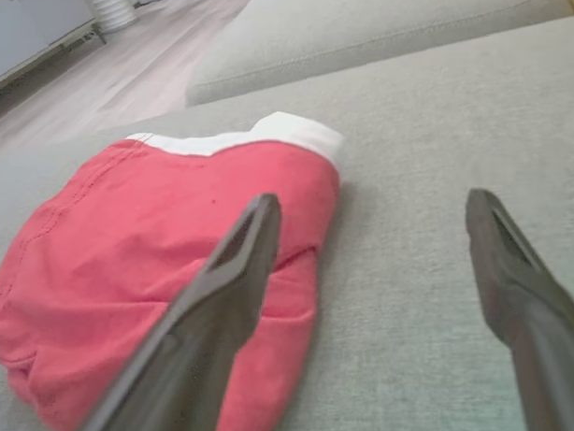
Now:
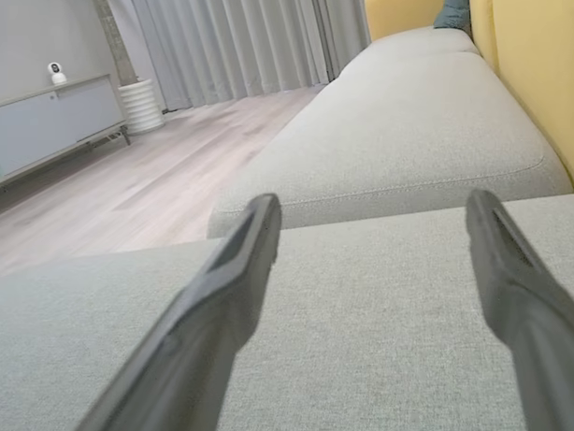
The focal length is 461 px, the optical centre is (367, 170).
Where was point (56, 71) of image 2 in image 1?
out of view
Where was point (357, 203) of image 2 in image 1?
[340, 59]
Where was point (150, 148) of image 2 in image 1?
[126, 45]
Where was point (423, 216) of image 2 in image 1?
[410, 54]
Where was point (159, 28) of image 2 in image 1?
out of view
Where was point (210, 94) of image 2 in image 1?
out of view
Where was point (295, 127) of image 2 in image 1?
out of view
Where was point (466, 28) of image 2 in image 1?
out of view
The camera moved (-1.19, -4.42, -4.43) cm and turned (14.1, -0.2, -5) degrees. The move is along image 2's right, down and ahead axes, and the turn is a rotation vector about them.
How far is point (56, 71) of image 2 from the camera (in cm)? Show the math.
In image 1: out of view, so can't triangulate
Depth by eye ≈ 296.7 cm
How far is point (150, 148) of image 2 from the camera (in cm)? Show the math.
In image 1: (126, 45)
Lens distortion: small
Corrected for the turn = (126, 45) rotated by (-14.1, 0.2, 5) degrees = (144, 142)
Shift in x = 144 − 150 = -6 px, too small to triangulate
Depth by eye ≈ 294.4 cm
